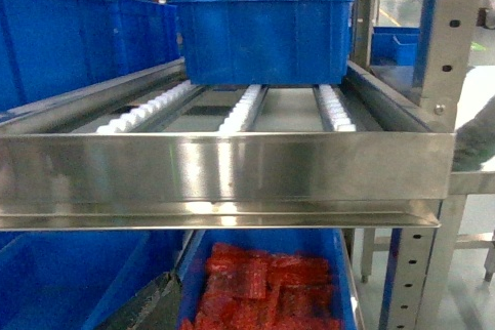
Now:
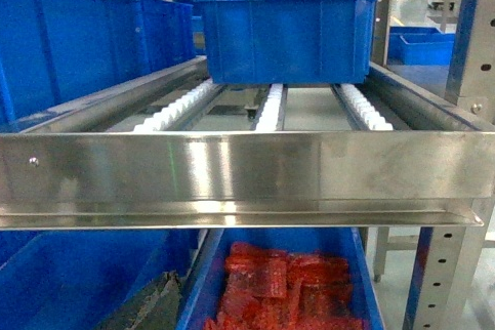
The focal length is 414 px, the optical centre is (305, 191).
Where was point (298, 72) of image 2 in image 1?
[276, 73]
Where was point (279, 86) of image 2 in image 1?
[256, 87]
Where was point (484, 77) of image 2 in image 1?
[445, 78]
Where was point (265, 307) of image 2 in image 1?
[244, 308]
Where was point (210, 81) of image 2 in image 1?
[188, 82]
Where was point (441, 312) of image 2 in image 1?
[413, 313]
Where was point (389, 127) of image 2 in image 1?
[352, 128]
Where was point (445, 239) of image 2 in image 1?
[414, 240]
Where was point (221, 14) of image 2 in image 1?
[198, 15]
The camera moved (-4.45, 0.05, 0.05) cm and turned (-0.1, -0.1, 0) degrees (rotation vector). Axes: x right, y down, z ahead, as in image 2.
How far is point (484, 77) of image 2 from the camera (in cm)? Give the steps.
In image 1: (445, 78)
Lens distortion: small
Without the rotation = (445, 78) rotated by (0.1, 0.1, 0) degrees = (446, 77)
Parallax in x = 446 − 484 = -38 px
Pixels from centre = 446 − 305 = 141 px
Depth = (focal length × move right − pixels from centre × move ahead) ÷ parallax = (414 × (-4.45) − 141 × 0.05) ÷ (-38) = (-1842.3 − 7.05) ÷ (-38) = -1849.35 ÷ (-38) = 48.7 cm
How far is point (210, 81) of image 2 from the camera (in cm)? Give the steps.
In image 1: (188, 82)
Lens distortion: small
Without the rotation = (188, 82) rotated by (0.1, 0.1, 0) degrees = (189, 81)
Parallax in x = 189 − 210 = -21 px
Pixels from centre = 189 − 305 = -116 px
Depth = (focal length × move right − pixels from centre × move ahead) ÷ parallax = (414 × (-4.45) − (-116) × 0.05) ÷ (-21) = (-1842.3 − (-5.8)) ÷ (-21) = -1836.5 ÷ (-21) = 87.5 cm
